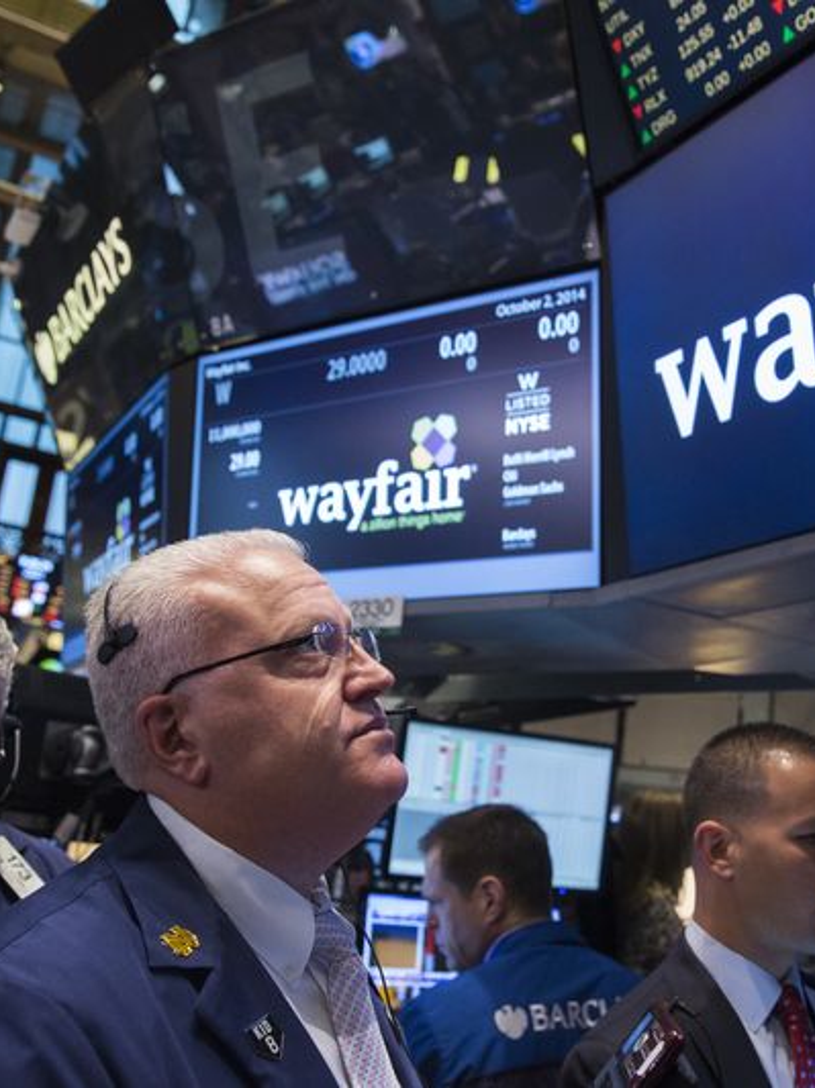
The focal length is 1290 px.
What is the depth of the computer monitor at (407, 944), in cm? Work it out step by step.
Endpoints: (373, 892), (410, 999)
Real size ~ 30.3 cm
Size in the image = sqrt((410 - 373)**2 + (999 - 892)**2) = 113 px
Depth = focal length * real size / size in the image = 1290 * 30.3 / 113 = 345.9 cm
